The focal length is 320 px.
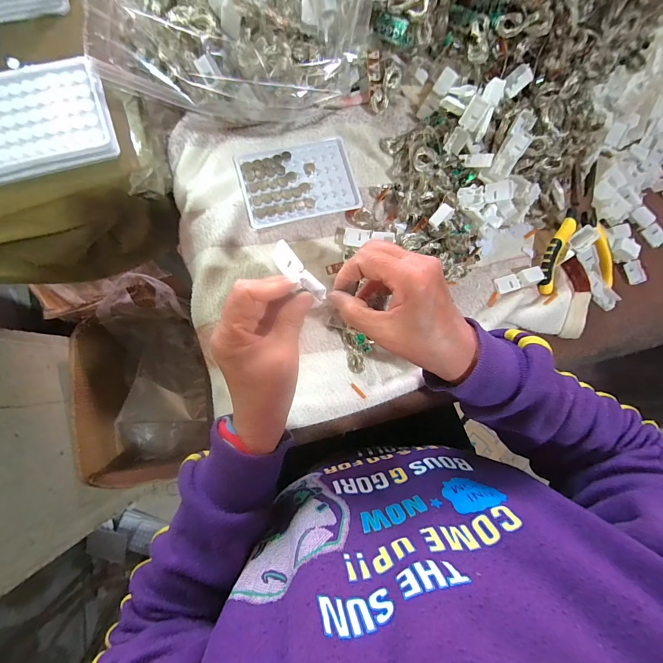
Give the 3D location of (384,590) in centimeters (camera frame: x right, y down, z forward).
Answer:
(3.2, 15.7, 19.0)

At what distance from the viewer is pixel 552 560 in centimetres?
18.5

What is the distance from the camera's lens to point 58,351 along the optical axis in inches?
29.32

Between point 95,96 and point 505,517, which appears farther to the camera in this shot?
point 95,96

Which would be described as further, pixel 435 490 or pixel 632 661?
pixel 435 490

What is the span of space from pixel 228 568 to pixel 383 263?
254 millimetres

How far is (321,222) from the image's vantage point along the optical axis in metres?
0.363

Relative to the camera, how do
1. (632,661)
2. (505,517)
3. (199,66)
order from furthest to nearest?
(199,66) > (505,517) > (632,661)

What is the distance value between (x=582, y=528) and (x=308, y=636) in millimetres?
186

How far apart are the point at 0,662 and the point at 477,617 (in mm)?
1070

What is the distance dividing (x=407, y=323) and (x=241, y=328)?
0.381 feet

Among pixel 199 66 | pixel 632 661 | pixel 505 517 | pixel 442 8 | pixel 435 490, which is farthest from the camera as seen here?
pixel 442 8

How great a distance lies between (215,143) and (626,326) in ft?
1.788

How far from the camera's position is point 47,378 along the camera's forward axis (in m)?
0.691

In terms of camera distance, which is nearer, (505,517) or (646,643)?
(646,643)

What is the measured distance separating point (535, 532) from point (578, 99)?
1.411ft

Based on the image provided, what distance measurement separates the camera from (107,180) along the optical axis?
0.325 meters

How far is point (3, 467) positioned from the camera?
1.803 ft

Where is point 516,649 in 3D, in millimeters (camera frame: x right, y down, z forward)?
(88, 151, 150)

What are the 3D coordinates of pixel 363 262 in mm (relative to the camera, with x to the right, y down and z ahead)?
(22, -48, 222)

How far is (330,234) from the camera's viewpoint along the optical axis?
0.364 meters

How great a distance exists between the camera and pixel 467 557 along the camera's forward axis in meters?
0.201

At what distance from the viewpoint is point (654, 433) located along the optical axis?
0.882ft
